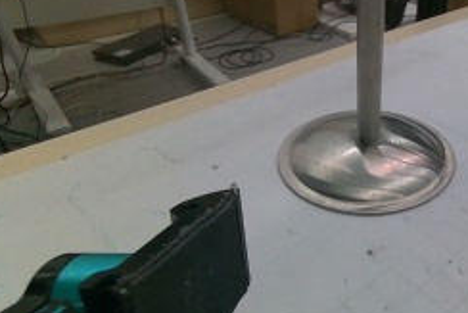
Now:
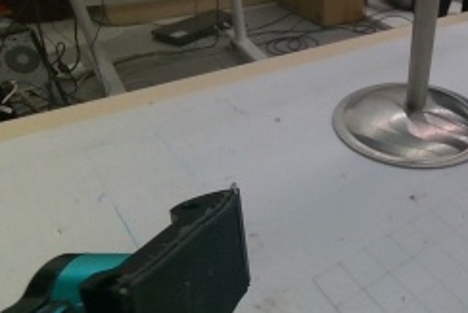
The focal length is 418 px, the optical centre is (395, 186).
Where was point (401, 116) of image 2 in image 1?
[354, 150]
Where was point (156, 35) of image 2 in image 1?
[97, 55]
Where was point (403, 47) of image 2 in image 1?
[351, 71]
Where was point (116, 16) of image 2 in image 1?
[51, 36]
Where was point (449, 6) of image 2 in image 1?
[405, 10]
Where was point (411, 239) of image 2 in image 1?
[370, 306]
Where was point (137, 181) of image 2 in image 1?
[41, 263]
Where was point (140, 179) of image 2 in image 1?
[46, 260]
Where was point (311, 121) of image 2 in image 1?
[253, 166]
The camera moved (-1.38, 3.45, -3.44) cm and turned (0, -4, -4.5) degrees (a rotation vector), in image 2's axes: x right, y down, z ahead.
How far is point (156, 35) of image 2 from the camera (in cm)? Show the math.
Same point in image 1: (97, 55)
Lens distortion: small
Corrected for the turn = (97, 55) rotated by (0, 4, 4.5) degrees = (149, 40)
Shift in x = 149 - 156 = -7 px, too small to triangulate
Depth ≈ 200.6 cm
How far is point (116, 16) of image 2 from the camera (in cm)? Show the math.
Same point in image 1: (51, 36)
Lens distortion: small
Corrected for the turn = (51, 36) rotated by (0, 4, 4.5) degrees = (109, 20)
Shift in x = 109 - 116 = -7 px, too small to triangulate
Depth ≈ 207.0 cm
